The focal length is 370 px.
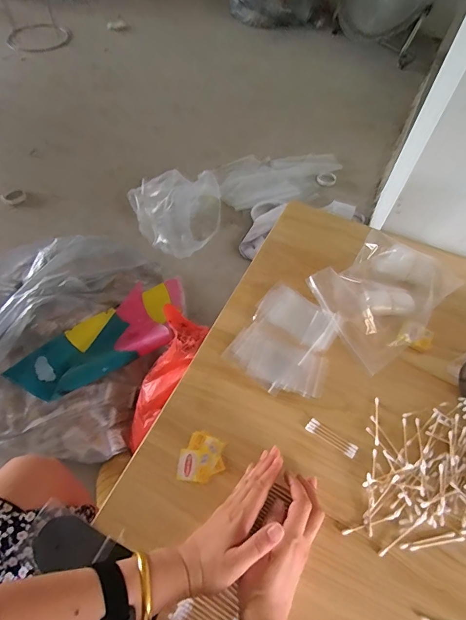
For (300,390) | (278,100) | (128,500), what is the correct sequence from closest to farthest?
(128,500) < (300,390) < (278,100)

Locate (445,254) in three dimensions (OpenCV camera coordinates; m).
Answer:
(0.409, -0.107, 0.712)

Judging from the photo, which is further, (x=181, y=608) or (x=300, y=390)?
(x=300, y=390)

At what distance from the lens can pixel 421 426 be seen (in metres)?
0.532

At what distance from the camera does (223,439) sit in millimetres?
521

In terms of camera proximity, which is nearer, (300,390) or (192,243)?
(300,390)

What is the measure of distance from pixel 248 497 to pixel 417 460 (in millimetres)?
246

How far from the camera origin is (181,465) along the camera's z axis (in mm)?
500

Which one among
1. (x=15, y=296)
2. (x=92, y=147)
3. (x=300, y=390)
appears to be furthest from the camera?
(x=92, y=147)

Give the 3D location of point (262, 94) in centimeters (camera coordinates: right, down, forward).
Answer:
(16.4, -120.2, 205.5)

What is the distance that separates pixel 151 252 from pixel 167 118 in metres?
0.963

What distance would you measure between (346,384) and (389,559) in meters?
0.223

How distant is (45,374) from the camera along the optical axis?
0.924 meters

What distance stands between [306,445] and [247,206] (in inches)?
45.69

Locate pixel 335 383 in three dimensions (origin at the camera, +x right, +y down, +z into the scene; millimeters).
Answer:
(156, 112, 565)

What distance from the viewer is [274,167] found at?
1.729m

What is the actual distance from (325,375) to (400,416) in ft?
0.394

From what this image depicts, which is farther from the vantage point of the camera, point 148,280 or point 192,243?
point 192,243

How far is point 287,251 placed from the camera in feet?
2.249

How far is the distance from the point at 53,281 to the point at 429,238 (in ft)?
2.894

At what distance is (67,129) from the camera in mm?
1752

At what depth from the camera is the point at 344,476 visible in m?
0.495

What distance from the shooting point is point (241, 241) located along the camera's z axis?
144.0cm
